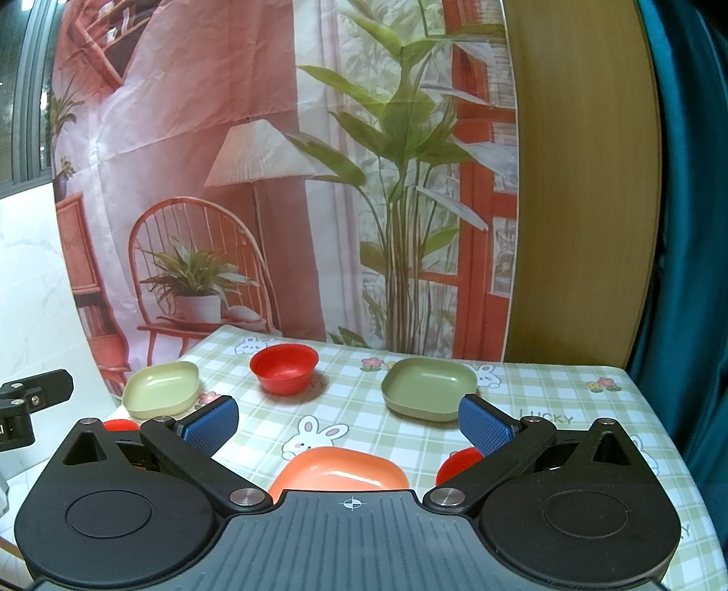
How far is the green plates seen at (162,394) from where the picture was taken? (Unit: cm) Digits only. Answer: 54.6
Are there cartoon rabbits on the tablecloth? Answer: Yes, white rabbits.
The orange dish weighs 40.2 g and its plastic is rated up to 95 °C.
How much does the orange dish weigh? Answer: The orange dish weighs 40.2 g.
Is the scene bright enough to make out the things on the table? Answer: Yes, it's well lit.
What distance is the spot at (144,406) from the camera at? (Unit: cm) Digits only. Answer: 50.9
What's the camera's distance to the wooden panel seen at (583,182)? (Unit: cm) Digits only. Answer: 49.6
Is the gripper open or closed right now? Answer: It's open.
